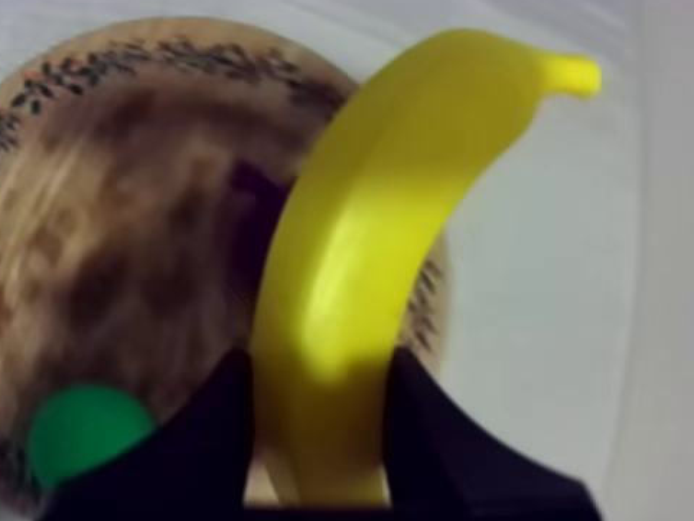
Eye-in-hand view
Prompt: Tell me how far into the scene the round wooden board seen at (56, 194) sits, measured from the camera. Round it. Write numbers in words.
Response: twenty-five centimetres

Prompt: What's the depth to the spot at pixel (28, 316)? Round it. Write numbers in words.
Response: twenty-five centimetres

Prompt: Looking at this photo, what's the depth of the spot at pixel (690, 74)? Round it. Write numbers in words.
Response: forty centimetres

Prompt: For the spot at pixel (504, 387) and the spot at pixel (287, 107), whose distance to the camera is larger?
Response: the spot at pixel (504, 387)

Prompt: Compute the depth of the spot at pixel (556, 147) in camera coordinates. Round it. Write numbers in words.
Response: thirty-nine centimetres

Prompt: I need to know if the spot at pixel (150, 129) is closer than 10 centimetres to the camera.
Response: nope

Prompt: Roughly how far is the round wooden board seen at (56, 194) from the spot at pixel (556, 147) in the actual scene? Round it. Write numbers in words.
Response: thirty-three centimetres

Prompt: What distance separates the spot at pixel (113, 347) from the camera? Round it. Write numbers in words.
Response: twenty-seven centimetres

